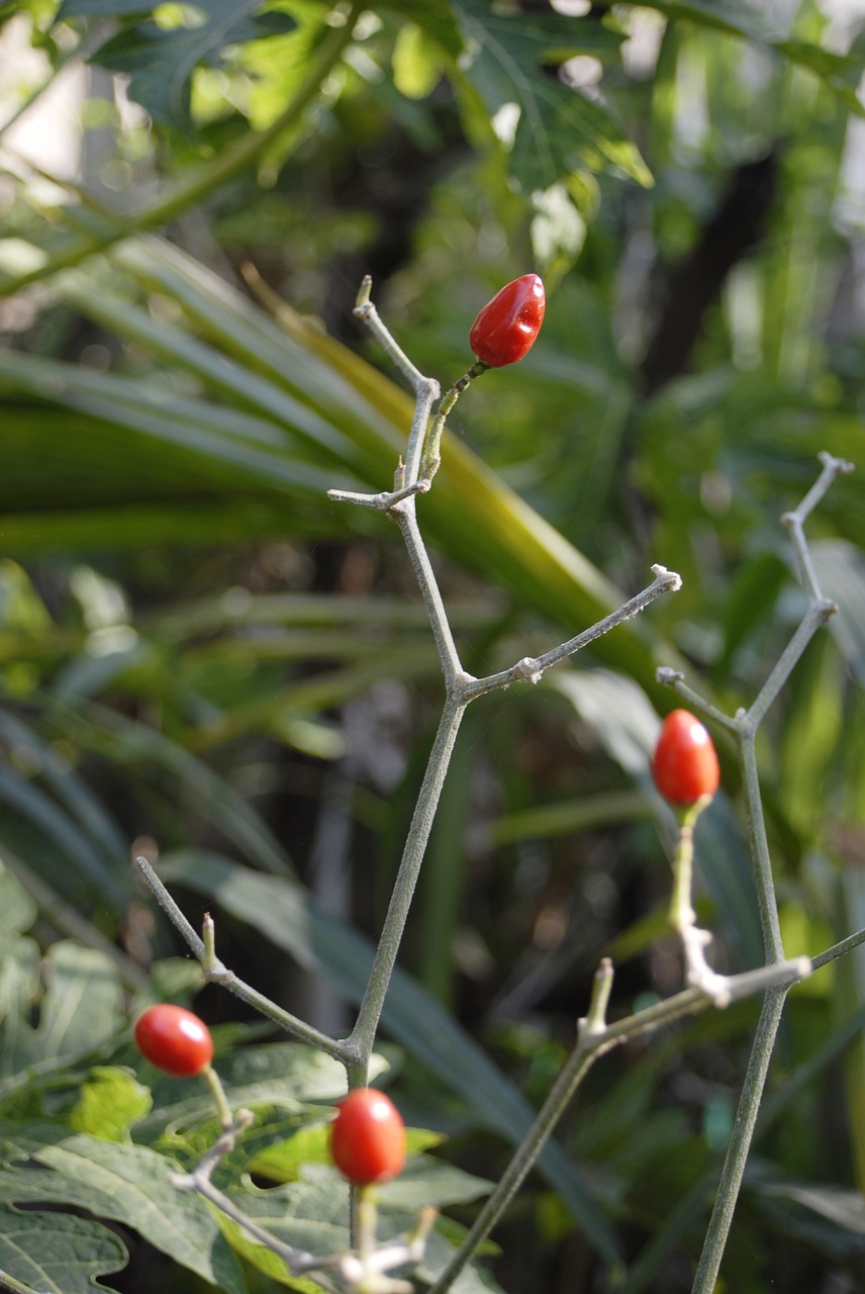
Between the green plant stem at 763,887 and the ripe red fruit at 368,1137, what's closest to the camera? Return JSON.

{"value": "ripe red fruit"}

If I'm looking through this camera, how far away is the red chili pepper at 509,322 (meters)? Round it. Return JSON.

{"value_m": 0.20}

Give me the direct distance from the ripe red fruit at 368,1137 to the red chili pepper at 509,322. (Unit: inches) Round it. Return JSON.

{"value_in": 4}

